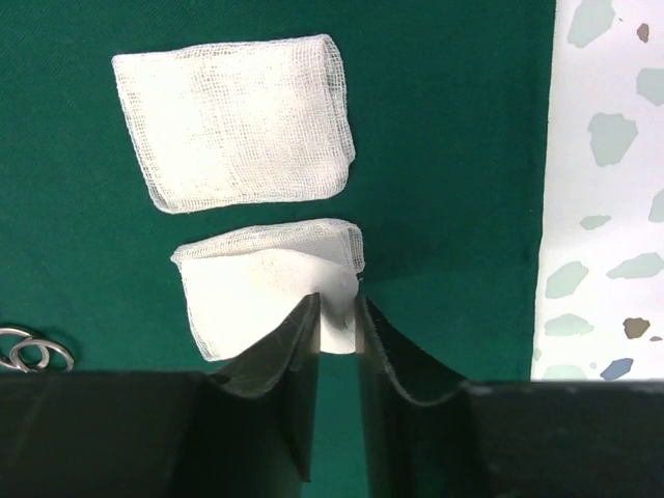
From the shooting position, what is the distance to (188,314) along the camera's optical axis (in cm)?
17.1

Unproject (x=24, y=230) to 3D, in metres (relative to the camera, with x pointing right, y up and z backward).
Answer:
(-0.117, 0.009, -0.149)

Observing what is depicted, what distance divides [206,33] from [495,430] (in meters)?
0.124

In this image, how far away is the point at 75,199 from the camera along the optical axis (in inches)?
5.61

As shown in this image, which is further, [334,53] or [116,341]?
[116,341]

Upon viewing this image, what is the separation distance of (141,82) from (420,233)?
4.06 inches

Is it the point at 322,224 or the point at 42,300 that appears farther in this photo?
the point at 42,300

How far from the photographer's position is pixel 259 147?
133mm

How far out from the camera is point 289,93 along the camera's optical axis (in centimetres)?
12.3

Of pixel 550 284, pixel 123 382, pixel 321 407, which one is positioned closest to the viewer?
pixel 123 382

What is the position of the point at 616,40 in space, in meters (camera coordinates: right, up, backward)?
(0.080, 0.062, -0.116)

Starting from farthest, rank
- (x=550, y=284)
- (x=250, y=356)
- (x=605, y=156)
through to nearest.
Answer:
(x=550, y=284), (x=605, y=156), (x=250, y=356)

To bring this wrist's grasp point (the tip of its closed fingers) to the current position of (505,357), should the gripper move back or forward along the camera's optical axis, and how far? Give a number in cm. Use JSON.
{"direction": "forward", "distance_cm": 3.4}

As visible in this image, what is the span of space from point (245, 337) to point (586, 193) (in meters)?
0.142

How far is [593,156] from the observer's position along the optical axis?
0.135m

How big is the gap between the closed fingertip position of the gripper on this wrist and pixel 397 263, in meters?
0.029

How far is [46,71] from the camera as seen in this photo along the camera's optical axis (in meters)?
0.120

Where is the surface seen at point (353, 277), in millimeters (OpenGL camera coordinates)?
(5, -8, -156)

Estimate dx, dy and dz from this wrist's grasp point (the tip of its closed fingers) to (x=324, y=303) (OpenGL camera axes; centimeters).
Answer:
(-0.5, -0.1, -0.9)

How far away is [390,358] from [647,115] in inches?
4.56

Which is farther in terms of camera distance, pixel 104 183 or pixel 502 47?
pixel 104 183

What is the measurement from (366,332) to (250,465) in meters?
0.062

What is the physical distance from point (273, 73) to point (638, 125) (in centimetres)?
11.6

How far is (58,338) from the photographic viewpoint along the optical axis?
179 millimetres

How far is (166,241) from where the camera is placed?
0.152m

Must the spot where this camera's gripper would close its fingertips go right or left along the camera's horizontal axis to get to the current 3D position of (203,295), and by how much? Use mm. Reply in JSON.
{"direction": "left", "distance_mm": 53}

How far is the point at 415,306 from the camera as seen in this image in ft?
0.551
